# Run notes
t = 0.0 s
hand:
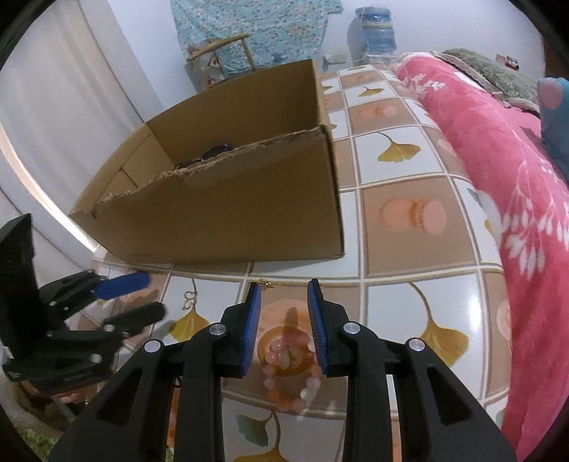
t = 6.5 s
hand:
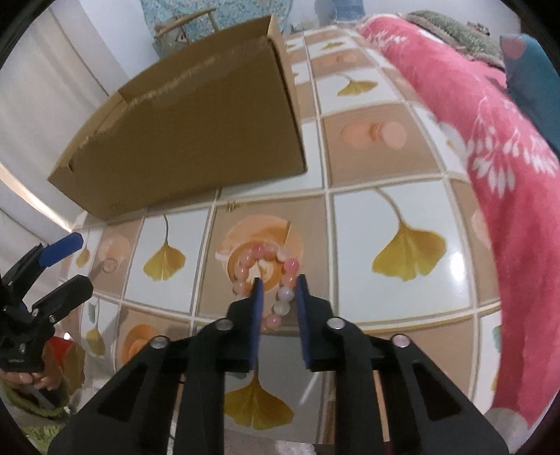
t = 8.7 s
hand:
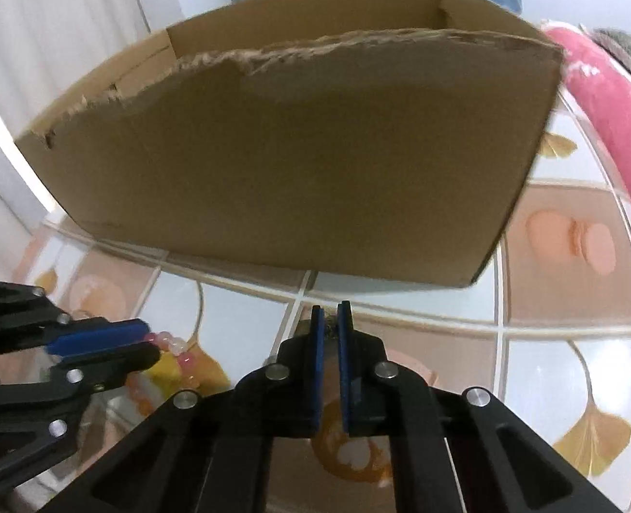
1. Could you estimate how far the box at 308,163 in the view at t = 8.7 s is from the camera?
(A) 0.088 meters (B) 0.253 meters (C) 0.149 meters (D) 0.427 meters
A
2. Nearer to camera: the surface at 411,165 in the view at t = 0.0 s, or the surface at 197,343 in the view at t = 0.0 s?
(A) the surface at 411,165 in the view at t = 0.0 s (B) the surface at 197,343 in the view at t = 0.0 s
B
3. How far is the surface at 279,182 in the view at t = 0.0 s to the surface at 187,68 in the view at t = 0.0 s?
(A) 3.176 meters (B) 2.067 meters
B
